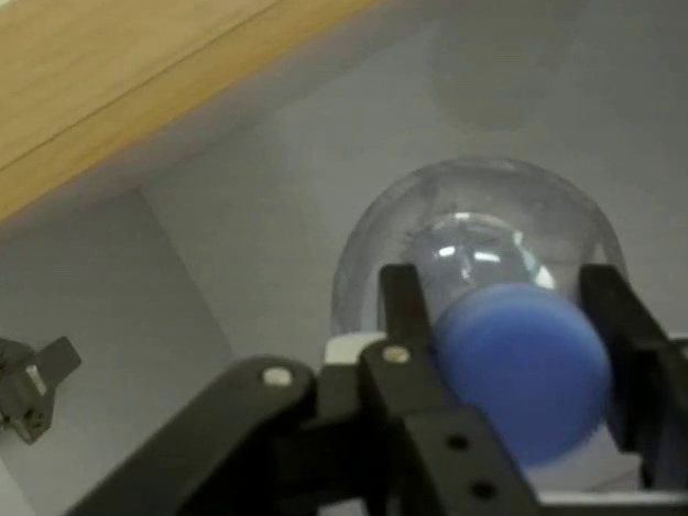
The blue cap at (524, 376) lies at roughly 0.141 meters from the camera.
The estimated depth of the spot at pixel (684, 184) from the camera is 0.546 meters.
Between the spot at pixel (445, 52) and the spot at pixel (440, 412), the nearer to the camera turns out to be the spot at pixel (440, 412).
